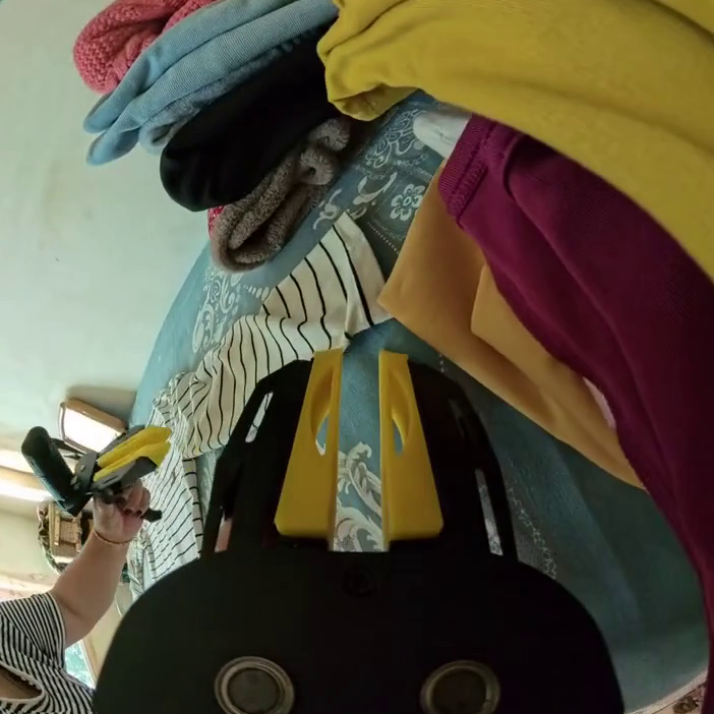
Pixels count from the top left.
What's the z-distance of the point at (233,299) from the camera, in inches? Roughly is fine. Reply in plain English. Approximately 20 inches.
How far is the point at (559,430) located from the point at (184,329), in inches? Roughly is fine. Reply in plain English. Close to 33 inches.
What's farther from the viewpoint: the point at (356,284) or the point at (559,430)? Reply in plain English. The point at (356,284) is farther.
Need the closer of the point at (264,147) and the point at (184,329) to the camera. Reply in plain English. The point at (264,147) is closest.
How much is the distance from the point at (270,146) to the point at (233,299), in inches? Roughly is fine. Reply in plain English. Straight line: 12 inches.
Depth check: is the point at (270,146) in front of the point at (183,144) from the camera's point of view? Nope.
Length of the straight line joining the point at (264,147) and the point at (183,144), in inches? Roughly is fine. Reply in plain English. approx 4 inches
